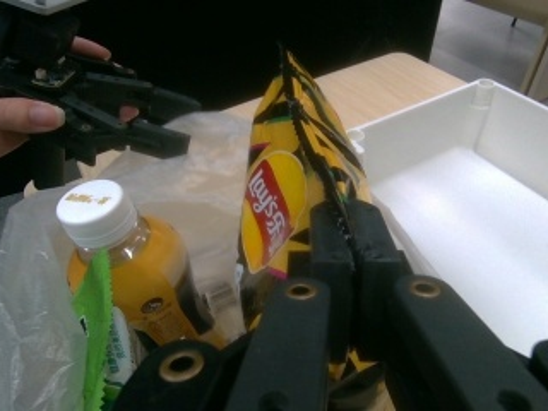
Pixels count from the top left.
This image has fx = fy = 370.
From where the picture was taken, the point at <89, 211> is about 17.2 centimeters away.
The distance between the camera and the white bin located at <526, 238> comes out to 32.6 centimeters.
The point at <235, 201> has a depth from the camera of 27.8 centimeters.
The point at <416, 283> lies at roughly 7.0 centimeters from the camera.
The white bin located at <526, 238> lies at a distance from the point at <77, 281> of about 35.8 centimeters.
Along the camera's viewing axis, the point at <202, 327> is 25.2 centimeters out.
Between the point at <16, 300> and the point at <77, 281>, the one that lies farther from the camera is the point at <77, 281>.
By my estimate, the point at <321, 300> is 6.6 centimeters from the camera.
